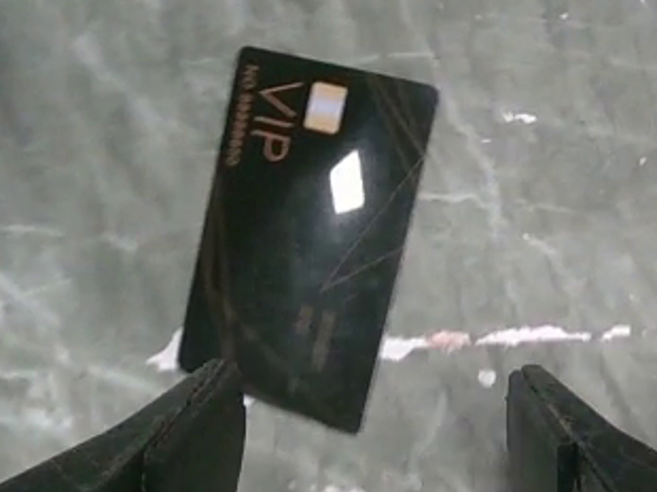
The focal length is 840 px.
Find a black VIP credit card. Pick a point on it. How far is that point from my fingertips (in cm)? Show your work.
Where the fingertips would meet: at (388, 370), depth ~ 14.9 cm
Black VIP credit card: at (321, 155), depth ~ 20.1 cm
Ahead = object depth - fingertip depth = 20.1 - 14.9 = 5.2 cm
Right of the fingertips ~ -1.7 cm
Down from the fingertips ~ -4.6 cm
Straight-line distance = sqrt(ahead**2 + right**2 + down**2) = sqrt(5.2**2 + (-1.7)**2 + (-4.6)**2) = 7.1 cm
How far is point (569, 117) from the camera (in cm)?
18.1
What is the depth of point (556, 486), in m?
0.106
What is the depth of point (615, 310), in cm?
18.1
